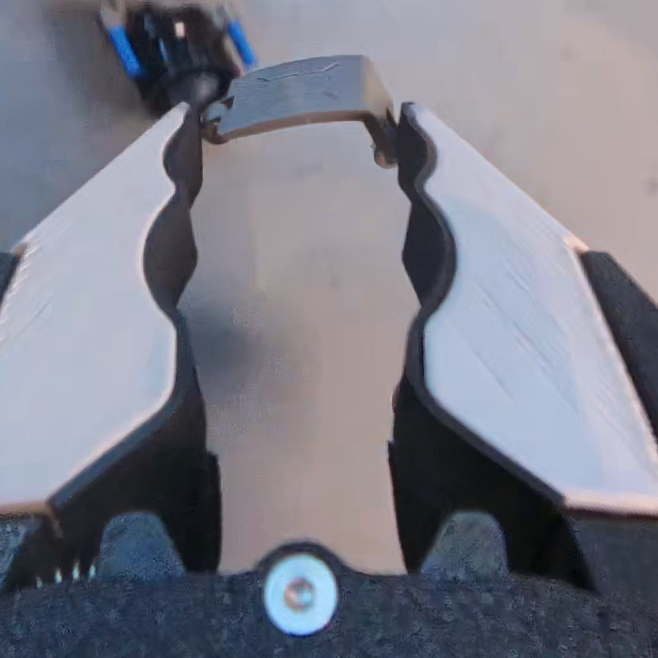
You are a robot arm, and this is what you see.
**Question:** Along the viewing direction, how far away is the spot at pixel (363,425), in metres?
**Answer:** 0.186 m

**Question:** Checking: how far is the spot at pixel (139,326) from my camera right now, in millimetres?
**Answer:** 82 mm

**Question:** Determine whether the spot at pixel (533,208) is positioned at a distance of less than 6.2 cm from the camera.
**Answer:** no

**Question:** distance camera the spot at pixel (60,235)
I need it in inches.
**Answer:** 3.7 in

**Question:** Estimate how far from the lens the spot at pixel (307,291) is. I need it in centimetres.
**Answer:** 19.1 cm

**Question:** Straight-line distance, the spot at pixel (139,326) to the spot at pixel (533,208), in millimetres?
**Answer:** 62 mm

